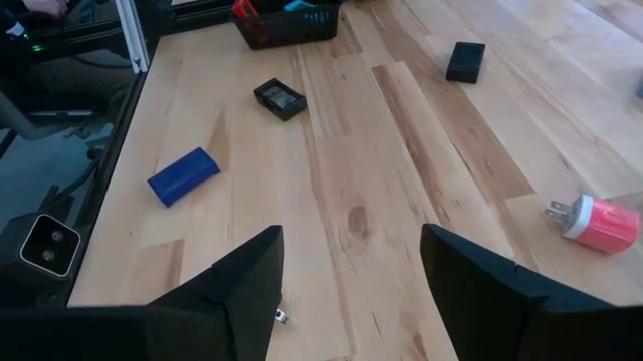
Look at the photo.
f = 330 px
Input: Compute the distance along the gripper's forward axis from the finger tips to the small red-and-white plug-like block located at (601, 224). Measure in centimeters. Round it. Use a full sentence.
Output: Looking down the gripper's axis, the fingertips are behind the small red-and-white plug-like block located at (601, 224) by 10 centimeters.
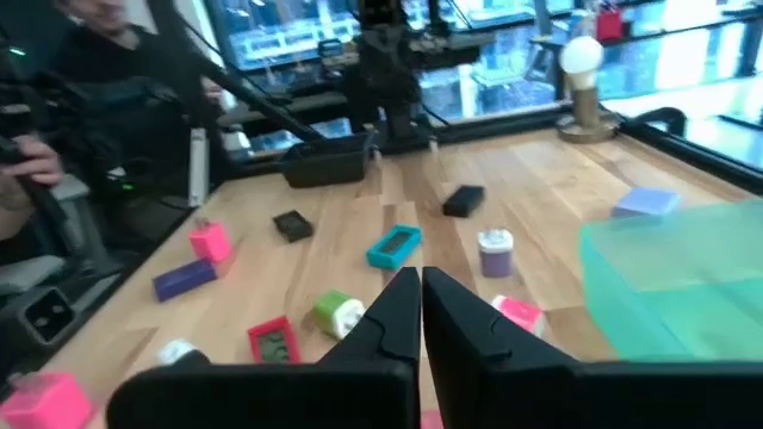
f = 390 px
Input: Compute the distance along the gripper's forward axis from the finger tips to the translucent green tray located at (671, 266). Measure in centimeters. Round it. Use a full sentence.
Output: Looking down the gripper's axis, the fingertips are behind the translucent green tray located at (671, 266) by 17 centimeters.
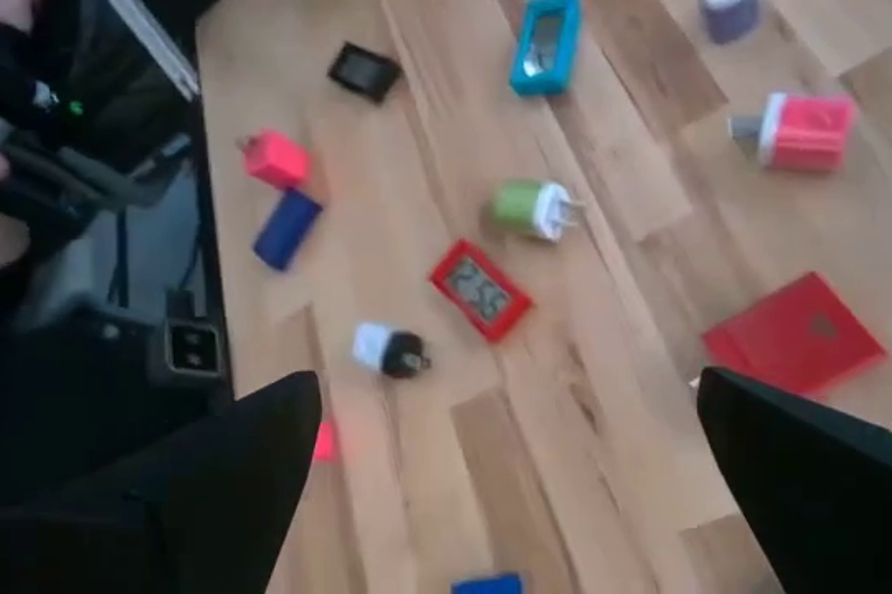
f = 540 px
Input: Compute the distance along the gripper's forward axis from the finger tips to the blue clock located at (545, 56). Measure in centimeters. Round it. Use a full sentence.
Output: Looking down the gripper's axis, the fingertips are behind the blue clock located at (545, 56) by 29 centimeters.
